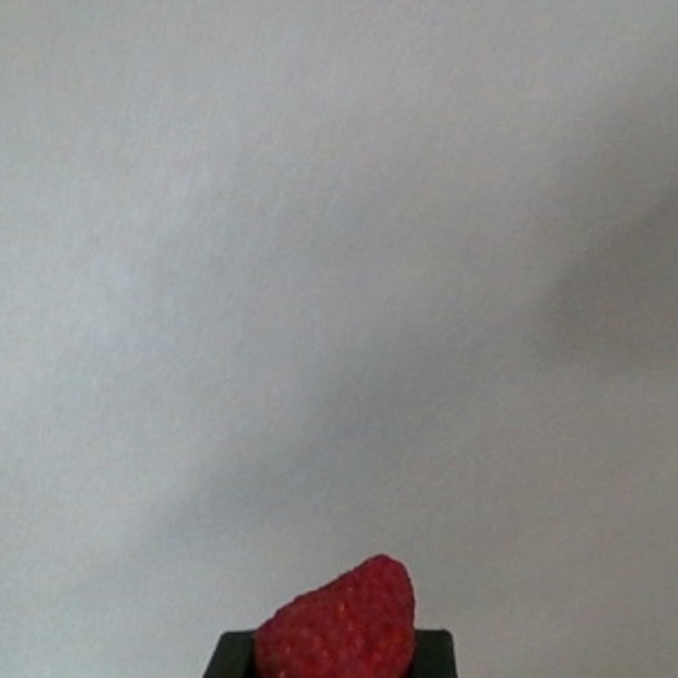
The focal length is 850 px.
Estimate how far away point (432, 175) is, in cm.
21.5
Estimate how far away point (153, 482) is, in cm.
27.7
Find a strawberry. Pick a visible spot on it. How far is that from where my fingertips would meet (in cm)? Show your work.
Where the fingertips would meet: pixel (335, 674), depth ≈ 16.4 cm
Strawberry: pixel (341, 666), depth ≈ 14.0 cm
Forward = object depth - fingertip depth = 14.0 - 16.4 = -2.4 cm
Right of the fingertips ≈ 0.2 cm
Down from the fingertips ≈ -1.0 cm
Distance = √(forward² + right² + down²) = √((-2.4)² + 0.2² + (-1.0)²) = 2.6 cm
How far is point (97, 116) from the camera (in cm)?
22.5
